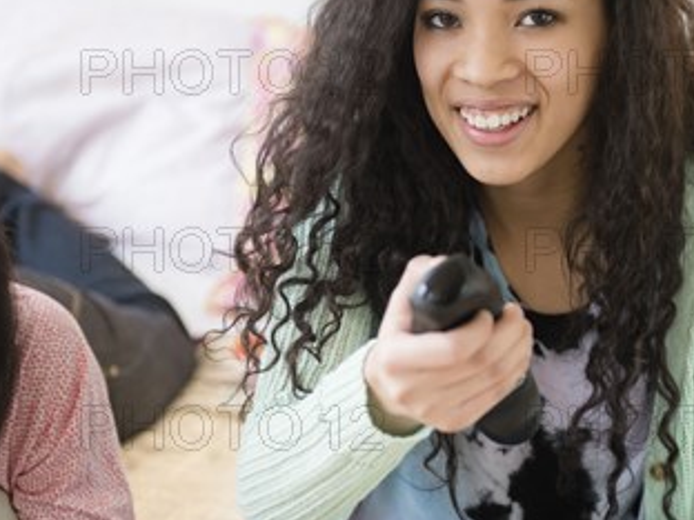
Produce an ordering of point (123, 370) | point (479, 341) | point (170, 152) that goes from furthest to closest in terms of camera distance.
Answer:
point (170, 152) > point (123, 370) > point (479, 341)

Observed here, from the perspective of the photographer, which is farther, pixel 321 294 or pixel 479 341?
pixel 321 294

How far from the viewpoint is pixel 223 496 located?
1.98 m

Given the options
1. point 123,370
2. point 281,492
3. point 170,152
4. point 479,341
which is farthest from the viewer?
point 170,152

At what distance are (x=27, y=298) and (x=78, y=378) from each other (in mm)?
88

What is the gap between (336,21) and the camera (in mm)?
1489

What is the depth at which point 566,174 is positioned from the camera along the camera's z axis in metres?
1.52

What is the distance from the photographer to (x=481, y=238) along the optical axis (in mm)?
1507

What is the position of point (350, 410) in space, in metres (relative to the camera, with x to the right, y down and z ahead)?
(0.00, 0.11, 1.30)

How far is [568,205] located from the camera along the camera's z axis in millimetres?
1511

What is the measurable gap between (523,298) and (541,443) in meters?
0.12

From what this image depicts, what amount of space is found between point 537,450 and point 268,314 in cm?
25

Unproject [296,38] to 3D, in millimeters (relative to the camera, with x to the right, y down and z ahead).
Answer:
(-71, -313, 2539)

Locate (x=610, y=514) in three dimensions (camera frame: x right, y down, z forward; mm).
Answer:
(218, 210, 1476)

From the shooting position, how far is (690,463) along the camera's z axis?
56.4 inches

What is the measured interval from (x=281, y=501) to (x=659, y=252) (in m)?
0.36

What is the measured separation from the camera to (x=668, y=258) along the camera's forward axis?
145cm

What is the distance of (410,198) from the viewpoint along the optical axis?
1499mm

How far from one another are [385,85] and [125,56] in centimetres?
116

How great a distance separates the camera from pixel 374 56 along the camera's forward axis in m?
1.46

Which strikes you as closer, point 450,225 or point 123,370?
point 450,225

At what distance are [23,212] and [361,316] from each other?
39.9 inches

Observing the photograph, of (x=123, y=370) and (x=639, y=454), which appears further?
(x=123, y=370)
